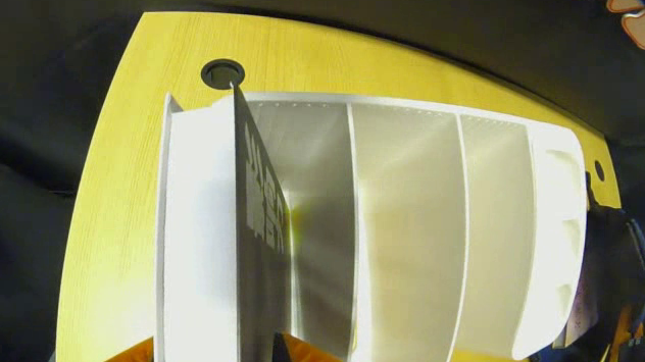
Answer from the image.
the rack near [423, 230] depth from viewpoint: 10.0in
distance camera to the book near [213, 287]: 3.6in
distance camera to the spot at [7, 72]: 9.5in
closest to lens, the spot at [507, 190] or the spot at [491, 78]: the spot at [507, 190]
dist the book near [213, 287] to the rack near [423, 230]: 7.9in
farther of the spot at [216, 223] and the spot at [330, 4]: the spot at [330, 4]
